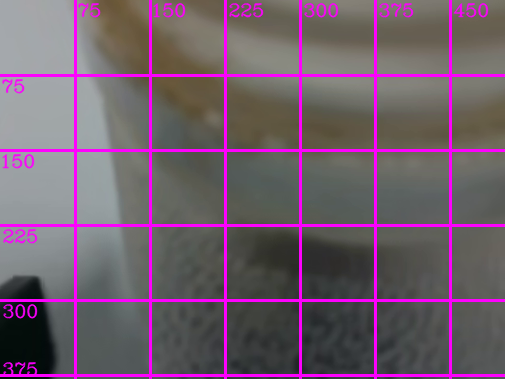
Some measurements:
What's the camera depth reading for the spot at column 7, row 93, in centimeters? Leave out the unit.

21.7

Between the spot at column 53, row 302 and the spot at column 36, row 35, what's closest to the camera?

spot at column 53, row 302

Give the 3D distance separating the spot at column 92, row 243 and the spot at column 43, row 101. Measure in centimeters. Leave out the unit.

6.6

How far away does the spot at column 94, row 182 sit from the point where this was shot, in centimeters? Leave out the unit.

19.5

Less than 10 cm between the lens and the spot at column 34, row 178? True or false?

false

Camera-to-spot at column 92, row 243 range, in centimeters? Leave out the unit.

18.1

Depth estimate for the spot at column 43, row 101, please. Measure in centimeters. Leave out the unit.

21.5

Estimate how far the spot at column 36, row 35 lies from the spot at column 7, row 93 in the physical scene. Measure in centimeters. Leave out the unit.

3.3

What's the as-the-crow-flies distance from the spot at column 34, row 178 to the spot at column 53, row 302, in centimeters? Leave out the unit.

4.7

